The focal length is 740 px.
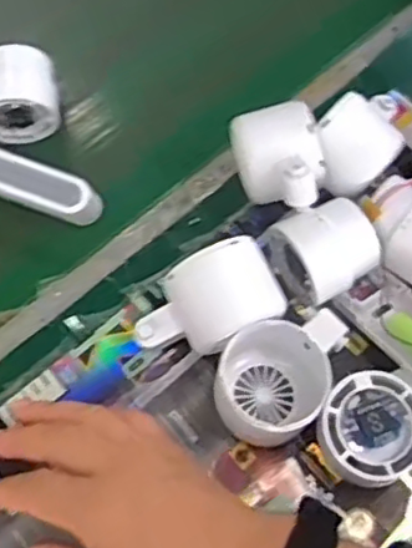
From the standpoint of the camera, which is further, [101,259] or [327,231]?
[101,259]

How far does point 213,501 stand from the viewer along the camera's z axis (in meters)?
0.37

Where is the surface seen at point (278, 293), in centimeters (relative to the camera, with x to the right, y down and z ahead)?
(4.1, 1.0, 42.5)

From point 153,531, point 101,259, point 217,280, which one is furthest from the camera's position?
point 101,259

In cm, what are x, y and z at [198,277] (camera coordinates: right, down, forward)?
(-0.4, 0.1, 42.0)

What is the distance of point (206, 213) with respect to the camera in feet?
1.59

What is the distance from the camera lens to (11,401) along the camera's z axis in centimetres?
43.5

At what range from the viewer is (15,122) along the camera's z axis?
50.6 cm

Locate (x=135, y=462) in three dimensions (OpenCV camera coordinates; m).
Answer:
(-0.034, 0.091, 0.378)

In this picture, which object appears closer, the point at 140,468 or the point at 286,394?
the point at 140,468

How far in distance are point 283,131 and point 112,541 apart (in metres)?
0.24

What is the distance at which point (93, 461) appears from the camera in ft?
1.24

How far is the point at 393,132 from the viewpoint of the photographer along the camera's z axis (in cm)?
46.0

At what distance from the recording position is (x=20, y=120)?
0.51 metres

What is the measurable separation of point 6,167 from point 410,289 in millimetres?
260

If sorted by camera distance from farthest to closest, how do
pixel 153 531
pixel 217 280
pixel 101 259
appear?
pixel 101 259 > pixel 217 280 > pixel 153 531

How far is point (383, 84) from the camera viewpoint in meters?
0.53

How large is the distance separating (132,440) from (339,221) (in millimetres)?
166

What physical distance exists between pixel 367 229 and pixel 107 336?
0.544 ft

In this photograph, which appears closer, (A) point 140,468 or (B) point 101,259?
(A) point 140,468

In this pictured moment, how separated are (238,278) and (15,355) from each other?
141 mm

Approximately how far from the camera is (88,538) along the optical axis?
35.7 centimetres

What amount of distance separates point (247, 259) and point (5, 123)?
20.6cm
